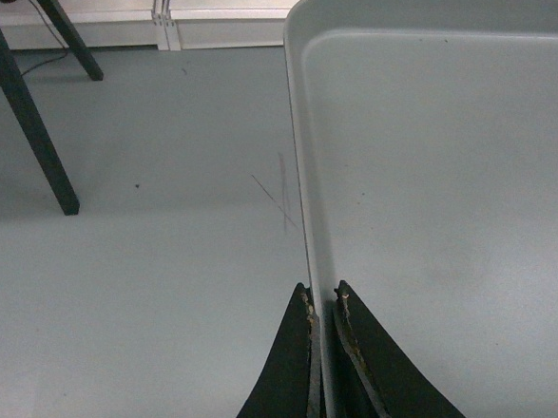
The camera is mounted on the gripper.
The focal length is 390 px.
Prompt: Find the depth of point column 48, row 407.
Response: Roughly 82.6 centimeters from the viewpoint.

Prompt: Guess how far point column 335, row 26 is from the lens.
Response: Depth: 16.9 centimeters.

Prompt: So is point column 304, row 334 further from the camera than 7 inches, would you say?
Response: No.

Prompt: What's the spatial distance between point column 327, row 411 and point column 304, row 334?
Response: About 2.4 centimeters apart.

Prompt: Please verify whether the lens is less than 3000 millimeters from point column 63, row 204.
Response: Yes.

